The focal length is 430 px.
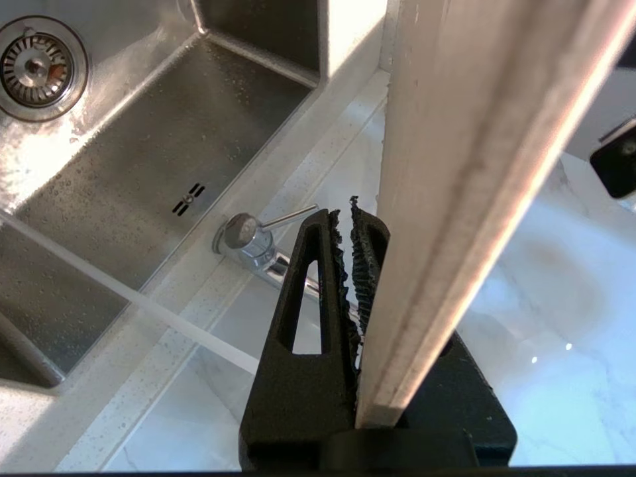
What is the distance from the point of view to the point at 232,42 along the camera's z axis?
0.627 metres

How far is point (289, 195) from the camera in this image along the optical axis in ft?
2.058

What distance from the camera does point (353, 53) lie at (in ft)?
2.069

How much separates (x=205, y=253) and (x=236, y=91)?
0.238 meters

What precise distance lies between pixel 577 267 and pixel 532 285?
6.9 cm

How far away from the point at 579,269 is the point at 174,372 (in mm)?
554

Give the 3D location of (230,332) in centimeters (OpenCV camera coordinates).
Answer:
(-11.5, 12.1, 54.6)

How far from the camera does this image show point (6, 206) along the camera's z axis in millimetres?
496

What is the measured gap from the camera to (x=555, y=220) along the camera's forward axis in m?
0.632

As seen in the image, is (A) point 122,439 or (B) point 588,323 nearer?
(A) point 122,439

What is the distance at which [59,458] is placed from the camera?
1.540ft

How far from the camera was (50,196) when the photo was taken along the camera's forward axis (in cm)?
51.8

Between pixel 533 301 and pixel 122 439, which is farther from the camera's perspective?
pixel 533 301

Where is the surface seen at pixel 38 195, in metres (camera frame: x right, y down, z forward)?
(-0.349, -0.053, 0.517)

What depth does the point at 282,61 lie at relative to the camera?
1.999ft

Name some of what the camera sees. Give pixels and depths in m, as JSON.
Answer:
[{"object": "steel sink", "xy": [99, 199], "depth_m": 0.521}, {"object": "round drain strainer", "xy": [35, 67], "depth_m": 0.459}]

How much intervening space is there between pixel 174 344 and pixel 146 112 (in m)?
0.314
